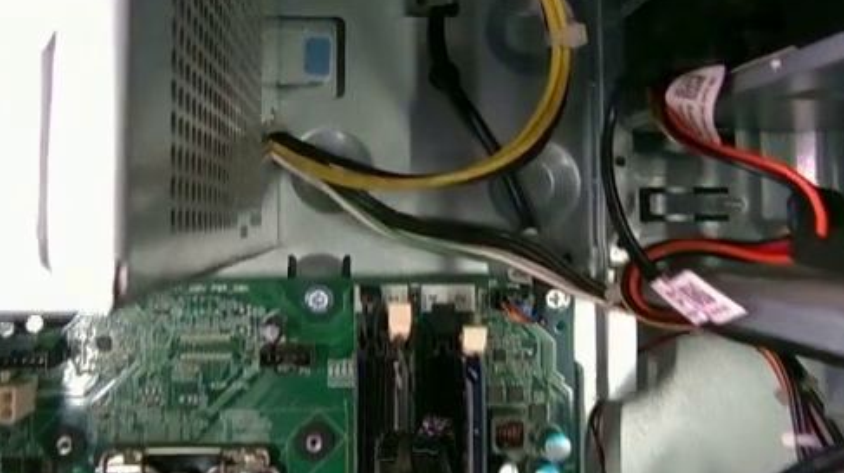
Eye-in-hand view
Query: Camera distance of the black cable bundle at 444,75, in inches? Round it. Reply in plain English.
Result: The z-distance from the camera to the black cable bundle at 444,75 is 9 in.
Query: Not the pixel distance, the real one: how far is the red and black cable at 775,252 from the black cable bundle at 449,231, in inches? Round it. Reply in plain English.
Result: Straight-line distance, the red and black cable at 775,252 to the black cable bundle at 449,231: 3 in.
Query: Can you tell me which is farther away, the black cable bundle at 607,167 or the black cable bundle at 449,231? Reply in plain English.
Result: From the camera's viewpoint, the farther of the black cable bundle at 607,167 and the black cable bundle at 449,231 is the black cable bundle at 449,231.
